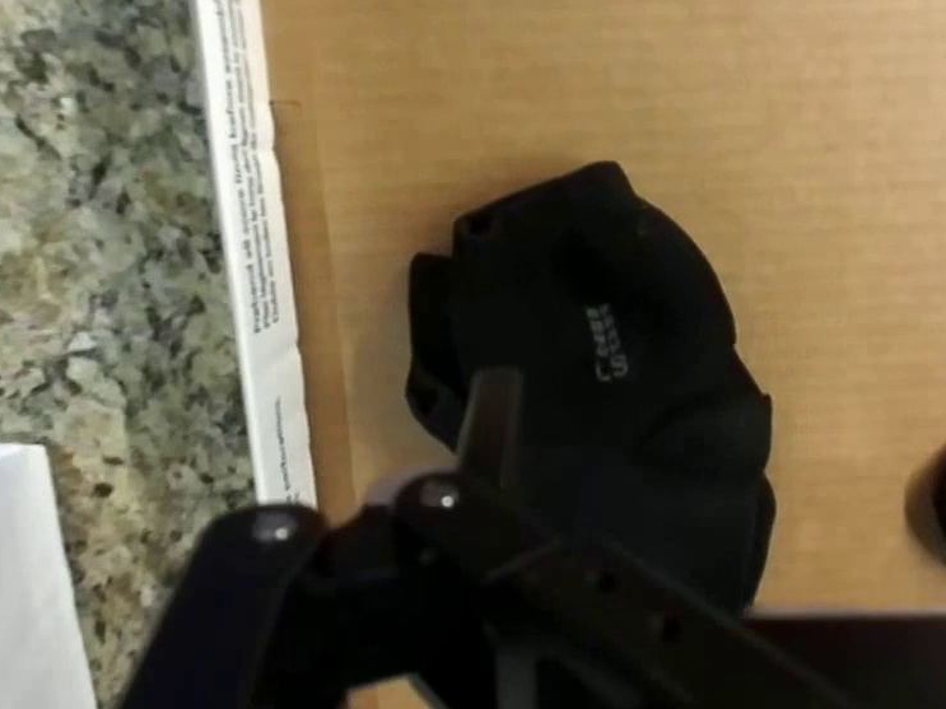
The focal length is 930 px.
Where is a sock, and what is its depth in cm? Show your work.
Location: (571, 292)
Edge pixels: (455, 229), (766, 545)
Size in the image = √((766 − 455)² + (545 − 229)²) = 443 px
Real size ≈ 14.2 cm
Depth = focal length × real size / size in the image = 930 × 14.2 / 443 = 29.8 cm
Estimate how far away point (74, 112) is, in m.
0.28
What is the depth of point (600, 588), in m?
0.09
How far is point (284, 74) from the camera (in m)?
0.28
